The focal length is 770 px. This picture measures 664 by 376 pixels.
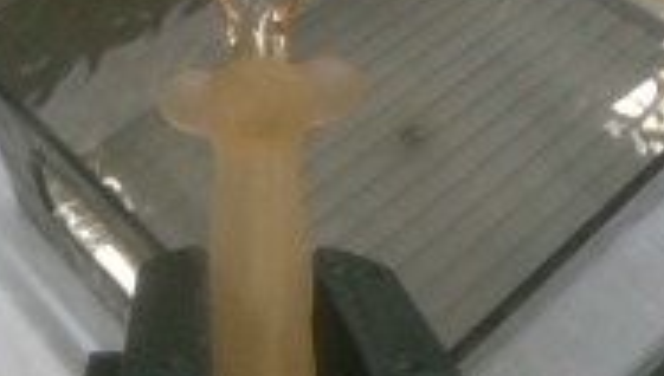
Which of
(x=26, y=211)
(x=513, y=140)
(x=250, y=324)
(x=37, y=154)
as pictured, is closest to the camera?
(x=250, y=324)

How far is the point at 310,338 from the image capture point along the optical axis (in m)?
0.086

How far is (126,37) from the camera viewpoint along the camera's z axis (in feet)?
0.840

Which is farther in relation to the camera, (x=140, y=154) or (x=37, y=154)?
(x=140, y=154)

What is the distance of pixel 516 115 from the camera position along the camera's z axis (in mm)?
315

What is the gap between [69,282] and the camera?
246 millimetres

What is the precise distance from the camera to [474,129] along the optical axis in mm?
308

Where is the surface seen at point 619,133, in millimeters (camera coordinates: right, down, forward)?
(105, -19, 316)

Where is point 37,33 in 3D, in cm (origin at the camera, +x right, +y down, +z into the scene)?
(-8.8, -4.6, 22.3)

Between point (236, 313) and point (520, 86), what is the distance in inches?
10.15

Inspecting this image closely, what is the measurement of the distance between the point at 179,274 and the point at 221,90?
2.3 cm

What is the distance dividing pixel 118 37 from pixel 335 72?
17.7 centimetres

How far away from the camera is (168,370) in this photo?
0.071 metres

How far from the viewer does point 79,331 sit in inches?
9.31

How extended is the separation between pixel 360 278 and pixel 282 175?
0.052 ft

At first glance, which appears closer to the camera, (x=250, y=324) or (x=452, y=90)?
(x=250, y=324)

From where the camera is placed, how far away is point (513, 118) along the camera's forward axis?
314 millimetres

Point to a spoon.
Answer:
(257,349)
